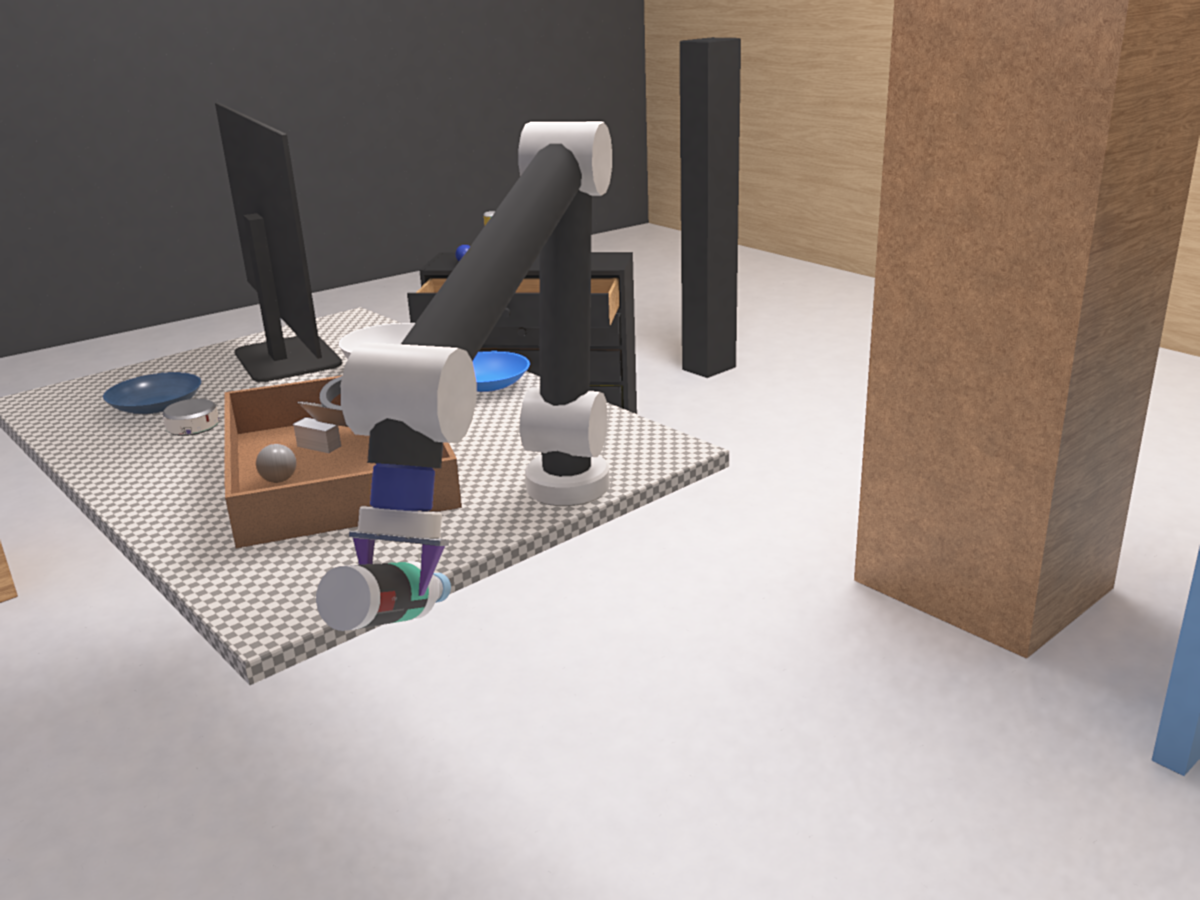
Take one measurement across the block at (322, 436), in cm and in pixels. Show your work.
True size ≈ 7.6 cm
Opposite edges: (294, 430), (340, 440)
Size in the image = √((340 - 294)² + (440 - 430)²) = 47 px
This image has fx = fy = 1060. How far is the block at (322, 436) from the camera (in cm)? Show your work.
Distance from the camera = focal length · true size / size in the image = 1060 · 7.6 / 47 = 171.4 cm
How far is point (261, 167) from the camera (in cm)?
183.3
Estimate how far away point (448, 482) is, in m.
1.435
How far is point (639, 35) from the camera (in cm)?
580.1
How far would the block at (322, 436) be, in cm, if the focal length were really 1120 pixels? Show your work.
Distance from the camera = focal length · true size / size in the image = 1120 · 7.6 / 47 = 181.1 cm
